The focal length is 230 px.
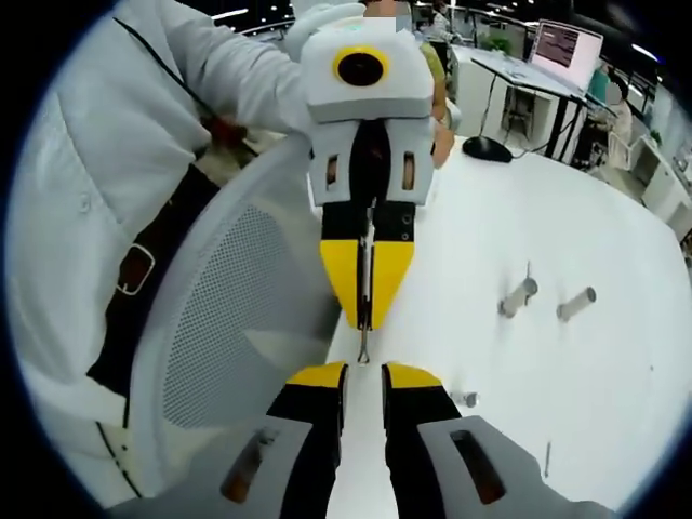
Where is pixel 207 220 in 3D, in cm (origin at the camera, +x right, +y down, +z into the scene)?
(-14.3, -4.2, 18.2)

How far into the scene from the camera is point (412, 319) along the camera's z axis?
0.809 feet

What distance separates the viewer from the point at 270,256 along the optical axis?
24.1 cm

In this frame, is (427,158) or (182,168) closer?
(427,158)

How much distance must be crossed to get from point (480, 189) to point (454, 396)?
316 millimetres

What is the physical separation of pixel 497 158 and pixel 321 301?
42.1cm

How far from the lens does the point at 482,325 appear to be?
226mm

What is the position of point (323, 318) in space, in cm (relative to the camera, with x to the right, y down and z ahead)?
(-4.4, 7.4, 30.1)

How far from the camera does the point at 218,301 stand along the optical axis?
19.4 cm

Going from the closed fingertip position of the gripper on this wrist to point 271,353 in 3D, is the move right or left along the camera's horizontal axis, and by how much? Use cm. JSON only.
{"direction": "left", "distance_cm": 10.1}

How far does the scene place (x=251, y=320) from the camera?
22.1 cm

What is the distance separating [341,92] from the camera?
3.97 inches

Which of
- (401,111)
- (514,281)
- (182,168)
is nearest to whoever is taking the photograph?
(401,111)

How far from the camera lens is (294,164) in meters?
0.242

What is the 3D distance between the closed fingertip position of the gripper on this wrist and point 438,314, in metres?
0.148

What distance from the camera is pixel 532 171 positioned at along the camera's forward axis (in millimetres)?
342

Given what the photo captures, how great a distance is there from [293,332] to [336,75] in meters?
0.261

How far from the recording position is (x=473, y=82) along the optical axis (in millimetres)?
1167

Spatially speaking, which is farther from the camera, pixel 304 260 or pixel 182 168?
pixel 304 260

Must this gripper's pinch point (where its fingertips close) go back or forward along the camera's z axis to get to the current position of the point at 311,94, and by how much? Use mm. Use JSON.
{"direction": "back", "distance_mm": 22}

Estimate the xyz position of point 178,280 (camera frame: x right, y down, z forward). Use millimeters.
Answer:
(-159, 15, 160)

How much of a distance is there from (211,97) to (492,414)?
469 millimetres

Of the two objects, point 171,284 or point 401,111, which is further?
point 171,284

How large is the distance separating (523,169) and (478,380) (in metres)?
0.412

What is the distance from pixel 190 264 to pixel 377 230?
0.567ft

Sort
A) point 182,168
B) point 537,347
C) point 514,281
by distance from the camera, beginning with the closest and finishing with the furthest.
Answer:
point 182,168 → point 537,347 → point 514,281

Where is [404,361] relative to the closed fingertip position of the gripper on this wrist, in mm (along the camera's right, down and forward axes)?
(47, 42, 98)
